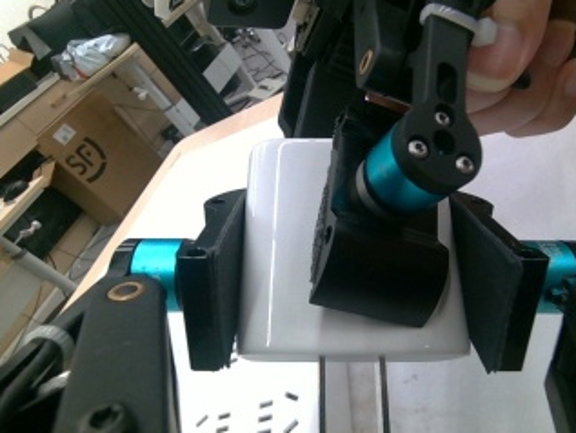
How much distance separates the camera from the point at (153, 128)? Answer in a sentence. Along the camera's viewing axis, the point at (153, 128) is 312.6 cm out.
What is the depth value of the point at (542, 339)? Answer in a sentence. Measured from the camera, the point at (542, 339) is 16.7 cm away.
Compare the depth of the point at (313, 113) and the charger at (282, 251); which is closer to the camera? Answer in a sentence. In the comparison between the point at (313, 113) and the charger at (282, 251), the closer to the camera is the charger at (282, 251).
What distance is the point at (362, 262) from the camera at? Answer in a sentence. The point at (362, 262) has a depth from the camera of 8.9 cm.
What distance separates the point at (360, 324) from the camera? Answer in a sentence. The depth of the point at (360, 324) is 8.4 cm.
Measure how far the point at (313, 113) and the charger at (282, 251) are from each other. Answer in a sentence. Taking depth into account, the point at (313, 113) and the charger at (282, 251) are 8.4 cm apart.
